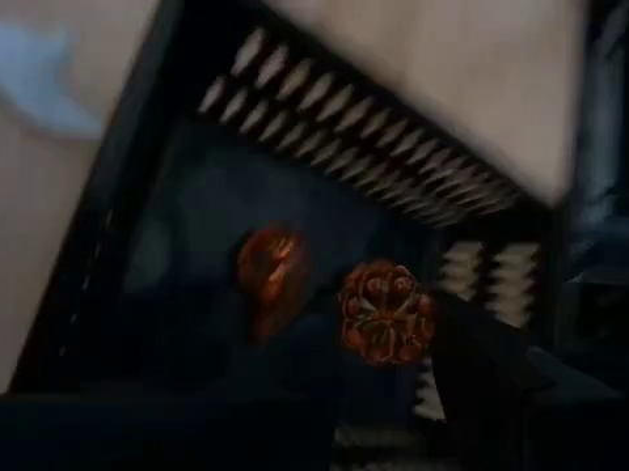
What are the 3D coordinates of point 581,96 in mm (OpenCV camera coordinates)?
(200, -105, 299)

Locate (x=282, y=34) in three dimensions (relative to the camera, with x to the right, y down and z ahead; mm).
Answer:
(-8, -49, 105)

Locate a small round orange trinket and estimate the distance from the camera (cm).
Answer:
(384, 312), 9.7 cm

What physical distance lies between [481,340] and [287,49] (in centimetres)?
8.4

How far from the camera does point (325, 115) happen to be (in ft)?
0.433

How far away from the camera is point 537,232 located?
0.528 ft

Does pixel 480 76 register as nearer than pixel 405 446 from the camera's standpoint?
No

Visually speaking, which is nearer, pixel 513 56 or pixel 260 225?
pixel 260 225

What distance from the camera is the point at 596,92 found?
306 millimetres

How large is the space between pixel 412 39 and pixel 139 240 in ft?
0.517

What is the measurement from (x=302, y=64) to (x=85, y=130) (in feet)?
0.219

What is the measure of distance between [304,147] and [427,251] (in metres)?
0.080

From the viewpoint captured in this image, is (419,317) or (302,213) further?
(302,213)

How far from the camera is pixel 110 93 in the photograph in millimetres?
134

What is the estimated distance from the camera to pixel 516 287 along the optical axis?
16.3 centimetres

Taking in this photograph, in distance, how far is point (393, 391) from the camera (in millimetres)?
177

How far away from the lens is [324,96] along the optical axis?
124mm

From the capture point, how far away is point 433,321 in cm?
10.0
